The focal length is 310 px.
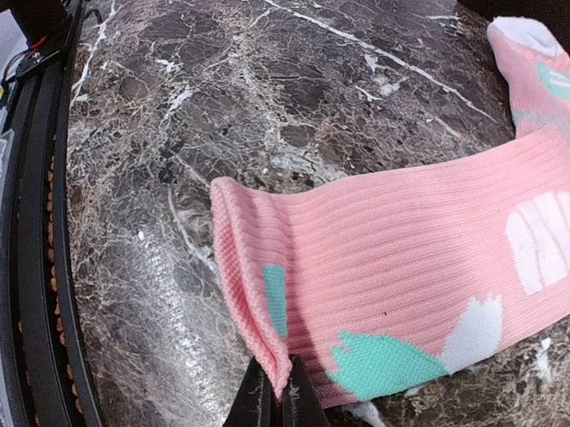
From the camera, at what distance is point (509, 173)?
11.9 centimetres

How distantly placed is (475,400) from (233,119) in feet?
0.564

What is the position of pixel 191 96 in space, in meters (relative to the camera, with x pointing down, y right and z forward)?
(-0.071, -0.056, 0.171)

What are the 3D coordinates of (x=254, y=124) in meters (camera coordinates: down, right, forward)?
(-0.046, -0.016, 0.155)

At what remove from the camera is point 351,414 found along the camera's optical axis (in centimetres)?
8.9

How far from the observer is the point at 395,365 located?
90 millimetres

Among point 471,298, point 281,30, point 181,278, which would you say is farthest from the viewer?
point 281,30

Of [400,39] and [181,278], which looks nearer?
[181,278]

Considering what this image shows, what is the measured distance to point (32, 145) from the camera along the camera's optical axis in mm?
169

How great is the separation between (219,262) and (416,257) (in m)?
0.070

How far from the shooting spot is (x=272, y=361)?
0.272 feet

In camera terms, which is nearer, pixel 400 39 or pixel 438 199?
pixel 438 199

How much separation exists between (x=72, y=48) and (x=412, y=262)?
36.1cm

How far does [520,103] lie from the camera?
14.2cm

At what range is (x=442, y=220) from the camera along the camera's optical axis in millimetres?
112

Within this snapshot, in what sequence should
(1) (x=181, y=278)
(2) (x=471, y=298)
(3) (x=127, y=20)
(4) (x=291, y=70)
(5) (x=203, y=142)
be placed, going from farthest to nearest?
(3) (x=127, y=20)
(4) (x=291, y=70)
(5) (x=203, y=142)
(1) (x=181, y=278)
(2) (x=471, y=298)

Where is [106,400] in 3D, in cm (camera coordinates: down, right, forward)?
(7.5, -7.0, 9.3)

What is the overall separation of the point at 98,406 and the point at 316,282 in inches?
4.02

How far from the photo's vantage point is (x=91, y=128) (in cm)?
16.8

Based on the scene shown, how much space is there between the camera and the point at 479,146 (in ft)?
0.460

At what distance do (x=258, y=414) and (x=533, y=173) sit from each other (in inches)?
6.00

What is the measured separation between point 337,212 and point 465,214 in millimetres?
56

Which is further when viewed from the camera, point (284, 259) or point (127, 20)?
point (127, 20)
